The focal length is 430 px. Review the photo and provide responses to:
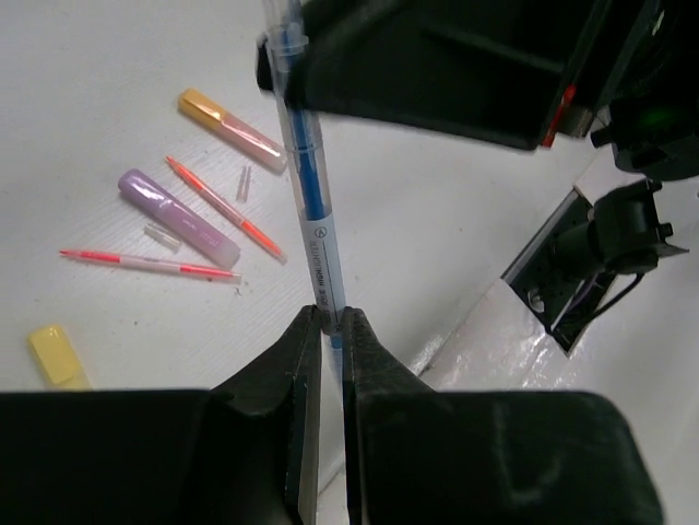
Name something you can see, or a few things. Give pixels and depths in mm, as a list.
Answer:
- purple marker (180,217): 377 mm
- orange marker (232,130): 418 mm
- blue pen (311,209): 119 mm

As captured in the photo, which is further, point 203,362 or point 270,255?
point 270,255

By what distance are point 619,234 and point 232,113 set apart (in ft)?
1.352

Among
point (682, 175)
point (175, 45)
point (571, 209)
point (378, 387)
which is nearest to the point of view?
point (378, 387)

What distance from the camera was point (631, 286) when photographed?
0.466 m

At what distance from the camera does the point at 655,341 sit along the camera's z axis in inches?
22.56

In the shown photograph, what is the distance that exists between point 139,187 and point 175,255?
2.58 inches

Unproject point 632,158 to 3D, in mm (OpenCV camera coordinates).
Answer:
(146, -58, 221)

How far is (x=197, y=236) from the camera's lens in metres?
0.382

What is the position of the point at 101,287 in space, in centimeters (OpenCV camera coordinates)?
(-20.9, 1.5, 35.2)

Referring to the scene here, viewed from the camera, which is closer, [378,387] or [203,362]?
[378,387]

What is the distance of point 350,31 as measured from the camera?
0.297ft

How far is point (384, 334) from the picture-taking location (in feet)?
1.430

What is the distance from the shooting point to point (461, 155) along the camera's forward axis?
0.533 metres

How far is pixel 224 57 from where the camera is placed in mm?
447

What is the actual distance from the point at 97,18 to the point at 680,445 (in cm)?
82.5

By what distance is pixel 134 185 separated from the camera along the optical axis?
0.369 metres

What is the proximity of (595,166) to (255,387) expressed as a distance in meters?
0.682
